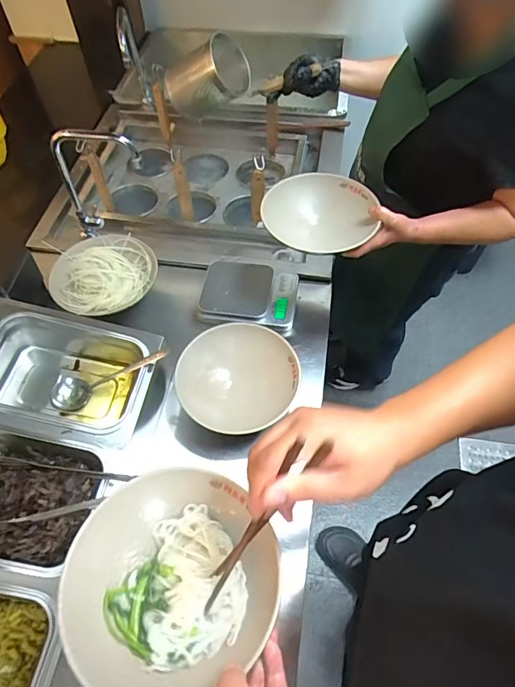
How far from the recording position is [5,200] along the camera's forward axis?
1.166 m

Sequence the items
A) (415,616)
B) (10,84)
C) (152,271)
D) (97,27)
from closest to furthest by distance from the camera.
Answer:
(415,616) → (152,271) → (97,27) → (10,84)

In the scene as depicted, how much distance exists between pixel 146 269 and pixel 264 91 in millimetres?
502

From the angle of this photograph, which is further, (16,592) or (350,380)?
(350,380)

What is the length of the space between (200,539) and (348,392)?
134.5 cm

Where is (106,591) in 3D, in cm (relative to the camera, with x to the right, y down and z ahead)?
(-15.3, 25.0, 45.6)

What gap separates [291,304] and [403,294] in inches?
14.60

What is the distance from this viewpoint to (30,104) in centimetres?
162.8

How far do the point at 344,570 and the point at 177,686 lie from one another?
1079 millimetres

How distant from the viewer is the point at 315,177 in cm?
86.7

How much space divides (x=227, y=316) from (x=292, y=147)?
68.1 centimetres

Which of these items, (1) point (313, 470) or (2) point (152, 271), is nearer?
(1) point (313, 470)

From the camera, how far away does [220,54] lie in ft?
3.157

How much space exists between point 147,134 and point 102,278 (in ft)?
2.039

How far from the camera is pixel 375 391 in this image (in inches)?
69.49

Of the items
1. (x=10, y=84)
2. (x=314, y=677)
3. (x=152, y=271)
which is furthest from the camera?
(x=10, y=84)

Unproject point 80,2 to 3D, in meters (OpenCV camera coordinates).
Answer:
(-0.519, -0.998, 1.325)

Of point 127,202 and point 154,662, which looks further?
point 127,202

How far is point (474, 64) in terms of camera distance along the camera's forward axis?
87.6 cm

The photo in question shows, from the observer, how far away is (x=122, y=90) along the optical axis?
1275mm

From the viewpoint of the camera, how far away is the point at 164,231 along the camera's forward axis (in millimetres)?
1038

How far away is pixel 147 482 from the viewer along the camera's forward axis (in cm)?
48.6

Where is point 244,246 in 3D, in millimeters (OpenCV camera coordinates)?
(-31, -227, 1053)
